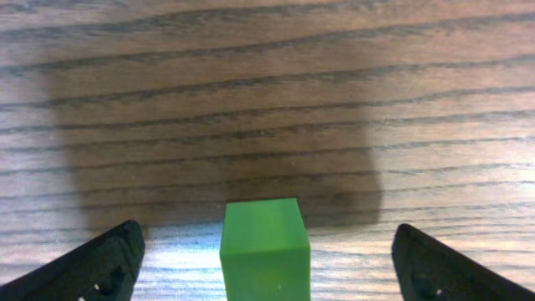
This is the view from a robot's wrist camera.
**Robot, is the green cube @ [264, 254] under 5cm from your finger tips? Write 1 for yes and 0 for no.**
1

